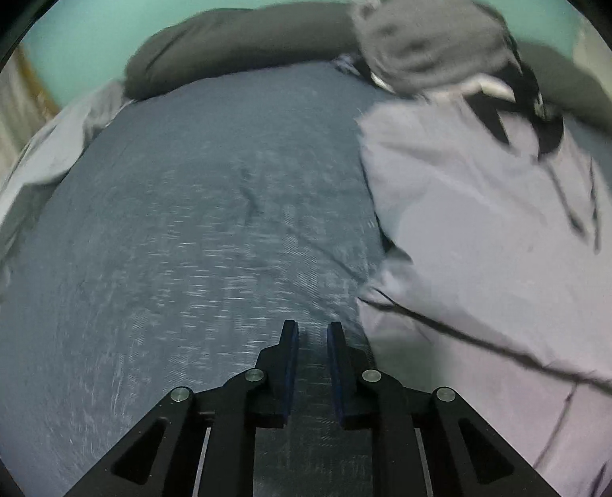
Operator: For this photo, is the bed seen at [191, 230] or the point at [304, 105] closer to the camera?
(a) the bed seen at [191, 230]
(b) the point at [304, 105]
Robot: a
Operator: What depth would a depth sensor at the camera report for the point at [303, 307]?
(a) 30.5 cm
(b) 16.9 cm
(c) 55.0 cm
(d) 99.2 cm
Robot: b
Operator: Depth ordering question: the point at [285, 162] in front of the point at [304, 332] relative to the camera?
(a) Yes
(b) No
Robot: b
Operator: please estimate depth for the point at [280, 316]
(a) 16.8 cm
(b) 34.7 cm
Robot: a
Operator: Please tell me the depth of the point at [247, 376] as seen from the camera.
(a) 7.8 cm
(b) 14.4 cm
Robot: a
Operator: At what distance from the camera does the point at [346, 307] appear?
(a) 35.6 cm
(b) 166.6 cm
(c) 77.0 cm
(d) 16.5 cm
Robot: d
